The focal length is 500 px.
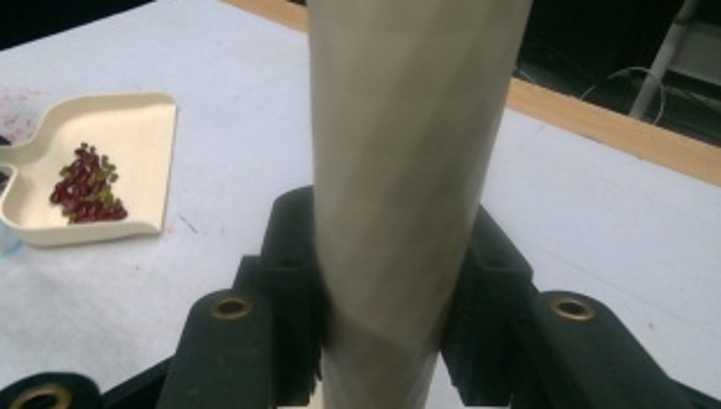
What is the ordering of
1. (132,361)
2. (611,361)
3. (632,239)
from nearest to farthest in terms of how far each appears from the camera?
(611,361) → (132,361) → (632,239)

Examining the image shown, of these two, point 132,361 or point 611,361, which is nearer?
point 611,361

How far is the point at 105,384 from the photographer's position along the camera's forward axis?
247mm

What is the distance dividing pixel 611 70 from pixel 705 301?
1593 mm

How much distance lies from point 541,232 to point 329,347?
0.289 m

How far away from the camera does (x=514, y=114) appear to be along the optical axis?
0.462 m

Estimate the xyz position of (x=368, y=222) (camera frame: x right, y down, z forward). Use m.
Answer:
(0.001, 0.003, 0.068)

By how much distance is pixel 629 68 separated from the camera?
1623 millimetres

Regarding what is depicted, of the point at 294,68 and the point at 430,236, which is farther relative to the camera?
the point at 294,68

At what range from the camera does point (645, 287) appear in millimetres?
314

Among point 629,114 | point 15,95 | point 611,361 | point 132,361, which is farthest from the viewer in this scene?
point 629,114

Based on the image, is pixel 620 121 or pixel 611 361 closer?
pixel 611 361

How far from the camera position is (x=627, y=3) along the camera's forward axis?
1.562 meters

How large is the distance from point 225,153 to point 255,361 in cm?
36.0

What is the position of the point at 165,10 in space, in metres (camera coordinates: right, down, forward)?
(-0.246, -0.244, 0.622)

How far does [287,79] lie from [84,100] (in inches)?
7.33

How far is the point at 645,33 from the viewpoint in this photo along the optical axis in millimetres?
1555

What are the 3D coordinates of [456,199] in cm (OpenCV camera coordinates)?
(1.3, -0.1, 6.8)

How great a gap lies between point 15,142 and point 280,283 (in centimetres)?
43.4

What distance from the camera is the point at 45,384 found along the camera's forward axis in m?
0.057

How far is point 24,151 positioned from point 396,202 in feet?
1.335

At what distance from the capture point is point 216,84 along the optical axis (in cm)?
48.8

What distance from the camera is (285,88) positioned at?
0.485 m
